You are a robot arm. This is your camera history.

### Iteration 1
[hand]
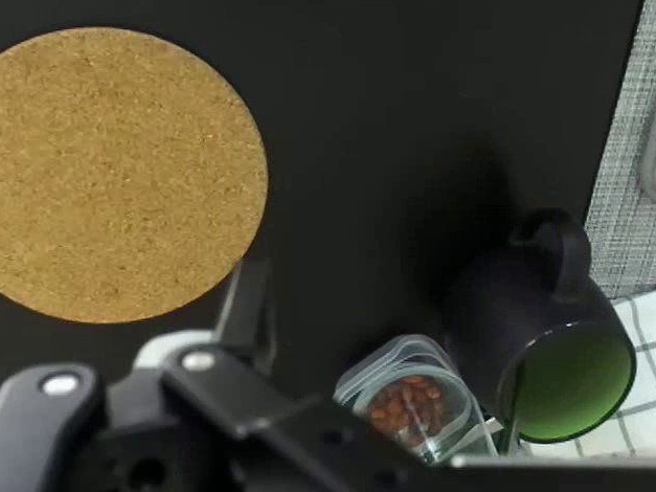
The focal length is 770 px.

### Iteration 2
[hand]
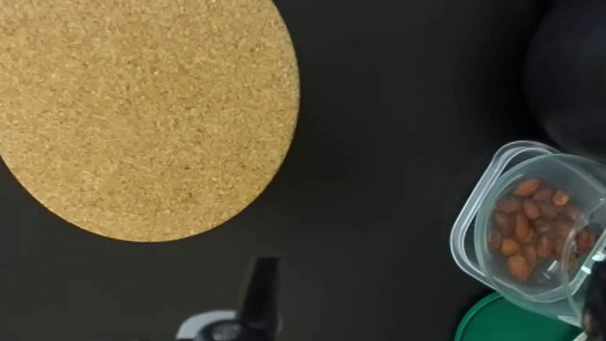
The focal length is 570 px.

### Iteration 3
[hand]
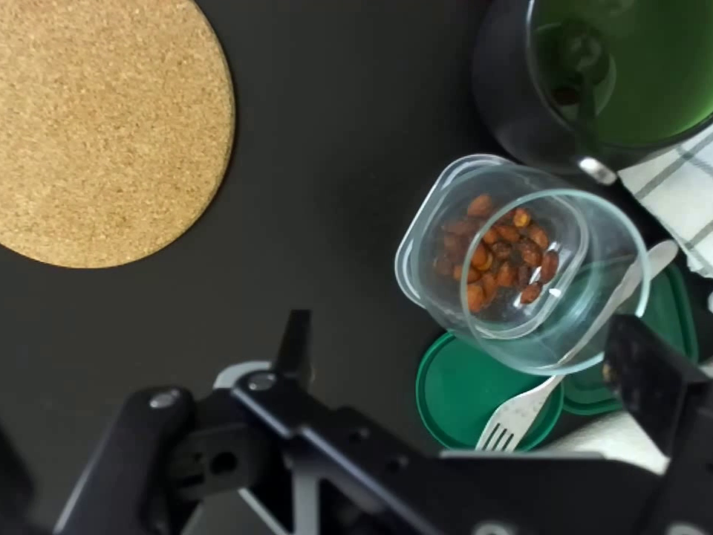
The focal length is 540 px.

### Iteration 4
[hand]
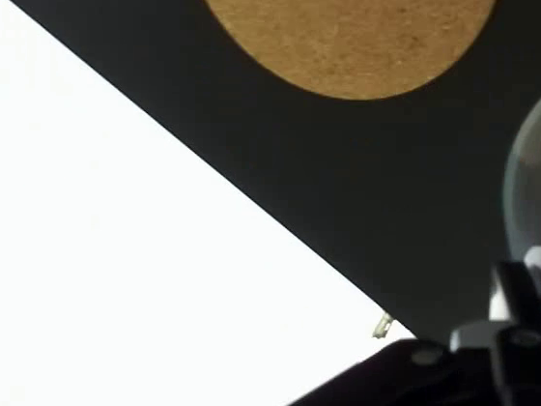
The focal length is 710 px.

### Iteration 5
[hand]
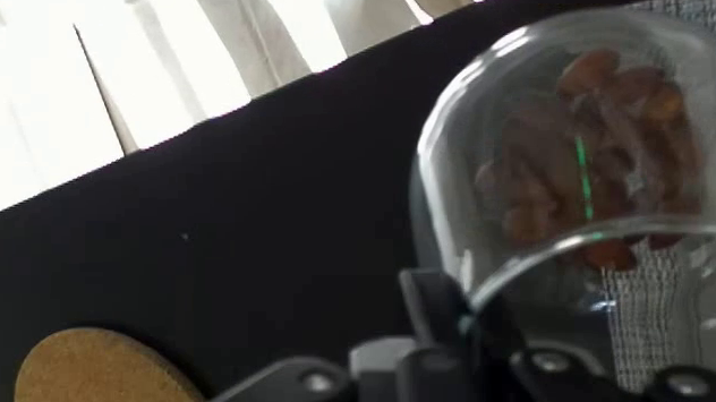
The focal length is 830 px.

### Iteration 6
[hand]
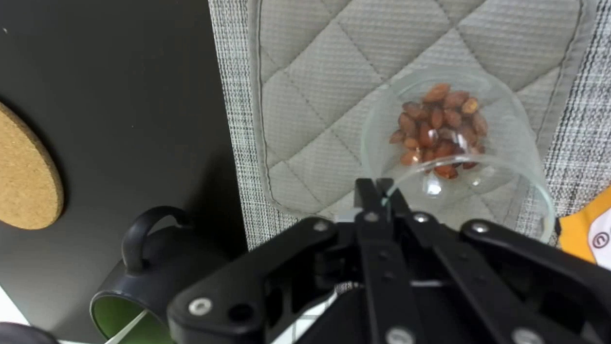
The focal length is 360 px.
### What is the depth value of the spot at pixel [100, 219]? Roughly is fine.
425 mm.

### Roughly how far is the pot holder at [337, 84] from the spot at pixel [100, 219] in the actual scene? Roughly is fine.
336 mm.

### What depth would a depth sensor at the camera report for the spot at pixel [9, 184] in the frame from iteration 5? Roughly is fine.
1207 mm.

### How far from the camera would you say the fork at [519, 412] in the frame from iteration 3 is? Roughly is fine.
336 mm.

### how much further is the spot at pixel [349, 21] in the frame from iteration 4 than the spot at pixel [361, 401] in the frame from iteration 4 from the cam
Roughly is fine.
302 mm.

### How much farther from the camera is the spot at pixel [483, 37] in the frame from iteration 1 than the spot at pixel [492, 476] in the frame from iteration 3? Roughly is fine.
365 mm.

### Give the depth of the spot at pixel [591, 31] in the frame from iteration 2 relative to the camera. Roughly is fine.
274 mm.

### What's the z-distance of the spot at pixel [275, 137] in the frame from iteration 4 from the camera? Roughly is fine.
486 mm.

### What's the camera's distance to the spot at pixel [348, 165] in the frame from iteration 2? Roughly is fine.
367 mm.

